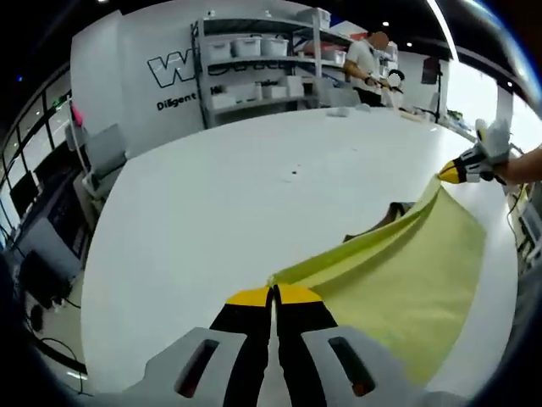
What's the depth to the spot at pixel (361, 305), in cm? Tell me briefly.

Approximately 14.3 centimeters.

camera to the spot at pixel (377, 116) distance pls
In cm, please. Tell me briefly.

Around 91.2 centimeters.

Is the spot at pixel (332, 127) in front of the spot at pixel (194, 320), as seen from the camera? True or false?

false

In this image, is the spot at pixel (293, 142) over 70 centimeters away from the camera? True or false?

false

